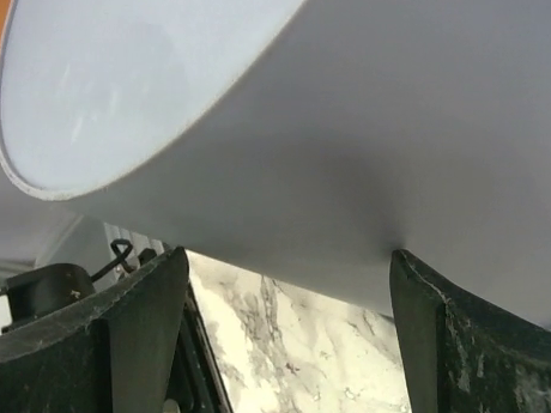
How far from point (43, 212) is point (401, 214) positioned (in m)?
0.703

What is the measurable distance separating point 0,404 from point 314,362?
0.334 metres

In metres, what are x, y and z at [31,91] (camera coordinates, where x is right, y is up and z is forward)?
(-0.080, 0.038, 0.158)

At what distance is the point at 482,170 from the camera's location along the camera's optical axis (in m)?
0.120

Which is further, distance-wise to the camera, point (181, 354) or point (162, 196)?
point (181, 354)

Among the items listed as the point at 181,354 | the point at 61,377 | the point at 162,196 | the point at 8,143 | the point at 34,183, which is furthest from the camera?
the point at 181,354

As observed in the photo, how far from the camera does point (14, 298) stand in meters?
0.411

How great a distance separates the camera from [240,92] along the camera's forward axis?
0.082 metres

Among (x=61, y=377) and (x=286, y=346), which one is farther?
(x=286, y=346)

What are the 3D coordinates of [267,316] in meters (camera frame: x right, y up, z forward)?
(-0.006, -0.098, 0.421)

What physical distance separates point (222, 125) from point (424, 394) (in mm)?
73

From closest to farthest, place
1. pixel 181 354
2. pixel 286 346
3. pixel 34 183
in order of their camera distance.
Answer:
pixel 34 183
pixel 286 346
pixel 181 354

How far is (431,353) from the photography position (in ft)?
0.312

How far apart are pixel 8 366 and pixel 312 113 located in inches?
2.46

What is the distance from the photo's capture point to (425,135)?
10.4 cm

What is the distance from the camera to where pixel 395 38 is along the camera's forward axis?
84mm

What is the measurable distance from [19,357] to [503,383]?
6.8 centimetres

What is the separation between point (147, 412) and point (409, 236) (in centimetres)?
8.2

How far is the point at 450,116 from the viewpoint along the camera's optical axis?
0.337ft

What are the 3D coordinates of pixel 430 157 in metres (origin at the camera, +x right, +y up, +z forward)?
(0.037, 0.012, 0.109)

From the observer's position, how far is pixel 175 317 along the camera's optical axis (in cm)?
14.0

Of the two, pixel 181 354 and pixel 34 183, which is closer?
pixel 34 183

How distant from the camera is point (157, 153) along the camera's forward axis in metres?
0.089
